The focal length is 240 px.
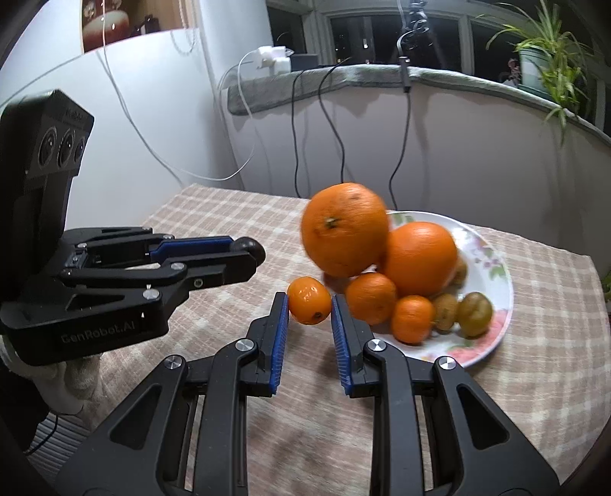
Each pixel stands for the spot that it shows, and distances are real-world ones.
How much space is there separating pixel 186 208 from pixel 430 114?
483 millimetres

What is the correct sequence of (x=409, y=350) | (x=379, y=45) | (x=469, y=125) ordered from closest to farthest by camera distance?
(x=409, y=350), (x=469, y=125), (x=379, y=45)

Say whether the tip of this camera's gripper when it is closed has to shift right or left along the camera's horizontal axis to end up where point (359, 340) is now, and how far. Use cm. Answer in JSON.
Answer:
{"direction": "right", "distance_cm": 1.9}

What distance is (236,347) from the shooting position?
76 millimetres

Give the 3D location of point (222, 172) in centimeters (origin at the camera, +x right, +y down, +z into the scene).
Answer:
(-23.0, -18.5, 58.7)

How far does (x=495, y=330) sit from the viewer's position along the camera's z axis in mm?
127

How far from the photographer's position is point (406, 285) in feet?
0.542

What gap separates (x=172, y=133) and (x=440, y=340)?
0.577m

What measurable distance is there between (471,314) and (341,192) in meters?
0.134

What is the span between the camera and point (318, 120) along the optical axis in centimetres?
44.2

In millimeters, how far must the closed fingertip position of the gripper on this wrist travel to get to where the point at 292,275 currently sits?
120

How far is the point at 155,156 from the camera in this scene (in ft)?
1.303

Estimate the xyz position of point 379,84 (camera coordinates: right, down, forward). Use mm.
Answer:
(127, -276, 335)

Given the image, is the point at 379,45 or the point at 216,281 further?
the point at 379,45

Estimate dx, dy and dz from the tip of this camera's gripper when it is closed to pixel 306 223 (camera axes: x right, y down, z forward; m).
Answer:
(-0.001, -0.050, 0.047)

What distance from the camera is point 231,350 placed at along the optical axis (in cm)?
7.3

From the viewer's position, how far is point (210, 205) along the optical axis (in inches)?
15.45

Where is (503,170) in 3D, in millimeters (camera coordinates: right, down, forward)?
(374, -134, 316)

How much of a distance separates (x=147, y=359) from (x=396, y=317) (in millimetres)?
238

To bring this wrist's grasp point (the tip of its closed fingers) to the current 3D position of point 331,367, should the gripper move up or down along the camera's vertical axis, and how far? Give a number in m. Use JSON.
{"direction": "down", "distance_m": 0.064}

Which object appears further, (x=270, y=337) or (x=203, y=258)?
(x=203, y=258)

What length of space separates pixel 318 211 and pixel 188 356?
177mm

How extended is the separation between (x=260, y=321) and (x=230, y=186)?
1.953 feet

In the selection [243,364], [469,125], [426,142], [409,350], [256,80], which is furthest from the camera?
[256,80]

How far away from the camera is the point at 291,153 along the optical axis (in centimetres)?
52.6

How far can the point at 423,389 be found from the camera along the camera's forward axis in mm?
62

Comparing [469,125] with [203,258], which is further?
[469,125]
